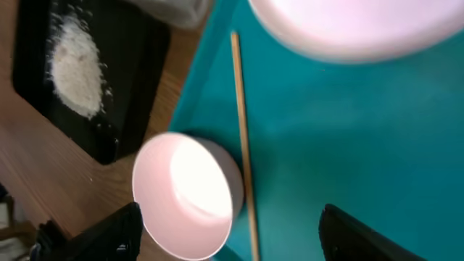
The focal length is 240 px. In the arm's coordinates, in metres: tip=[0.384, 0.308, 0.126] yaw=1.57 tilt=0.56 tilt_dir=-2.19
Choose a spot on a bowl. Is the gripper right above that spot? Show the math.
Bowl: pixel (189, 196)
Spot straight below the gripper: (297, 153)
Offset right in the image ≈ -0.120 m
Offset up in the image ≈ -0.063 m
Image right, in the arm's axes = (cos(yaw), sin(yaw)) = (cos(1.57), sin(1.57)) = (0.001, 1.000)
Image up, in the arm's axes = (-sin(yaw), cos(yaw)) = (-1.000, 0.001)
Move = offset right · image right + offset up · image up = -0.120 · (0.001, 1.000) + (-0.063) · (-1.000, 0.001) = (0.063, -0.120) m
New position = tip + move = (0.384, 0.308) + (0.063, -0.120) = (0.447, 0.188) m
Length of the move = √(0.063² + (-0.120)²) = 0.136 m
Lined up (within 0.02 m)? 0.136 ≥ 0.02, so no
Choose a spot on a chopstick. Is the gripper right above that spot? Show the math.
Chopstick: pixel (241, 130)
Spot straight below the gripper: (297, 153)
Offset right in the image ≈ -0.054 m
Offset up in the image ≈ 0.018 m
Image right, in the arm's axes = (cos(yaw), sin(yaw)) = (cos(1.57), sin(1.57)) = (0.001, 1.000)
Image up, in the arm's axes = (-sin(yaw), cos(yaw)) = (-1.000, 0.001)
Move = offset right · image right + offset up · image up = -0.054 · (0.001, 1.000) + 0.018 · (-1.000, 0.001) = (-0.018, -0.054) m
New position = tip + move = (0.384, 0.308) + (-0.018, -0.054) = (0.366, 0.254) m
Length of the move = √((-0.018)² + (-0.054)²) = 0.057 m
Lined up (within 0.02 m)? 0.057 ≥ 0.02, so no
